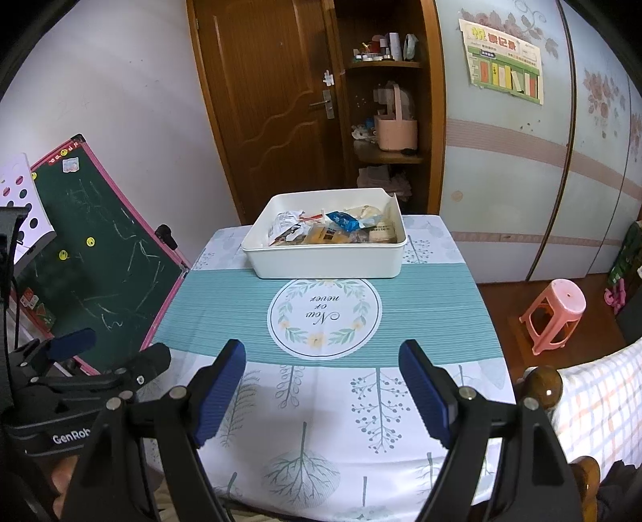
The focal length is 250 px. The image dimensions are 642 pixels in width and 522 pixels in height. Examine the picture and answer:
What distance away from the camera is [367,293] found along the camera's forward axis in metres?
0.45

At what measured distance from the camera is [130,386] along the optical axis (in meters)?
0.09

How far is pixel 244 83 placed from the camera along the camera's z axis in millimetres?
1139

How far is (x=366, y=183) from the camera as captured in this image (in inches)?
49.81

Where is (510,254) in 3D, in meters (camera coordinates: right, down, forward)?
(1.059, -0.125, 1.073)

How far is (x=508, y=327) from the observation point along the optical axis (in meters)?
1.01

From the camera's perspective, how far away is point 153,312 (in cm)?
64.2

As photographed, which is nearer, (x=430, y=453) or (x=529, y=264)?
(x=430, y=453)

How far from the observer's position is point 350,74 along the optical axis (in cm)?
105.9

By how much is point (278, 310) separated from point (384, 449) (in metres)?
0.30

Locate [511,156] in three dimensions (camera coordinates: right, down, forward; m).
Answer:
(0.823, -0.519, 0.729)

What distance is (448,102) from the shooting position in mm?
651

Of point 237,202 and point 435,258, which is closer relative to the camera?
point 435,258

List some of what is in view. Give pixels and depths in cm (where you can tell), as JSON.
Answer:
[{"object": "white bin", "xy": [329, 263], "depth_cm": 45.3}, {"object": "pink stool", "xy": [555, 312]}]

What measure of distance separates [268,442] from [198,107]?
1.73m

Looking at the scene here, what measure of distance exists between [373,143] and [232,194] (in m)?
1.12

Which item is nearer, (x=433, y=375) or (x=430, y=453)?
(x=433, y=375)

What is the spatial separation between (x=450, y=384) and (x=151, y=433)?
122mm
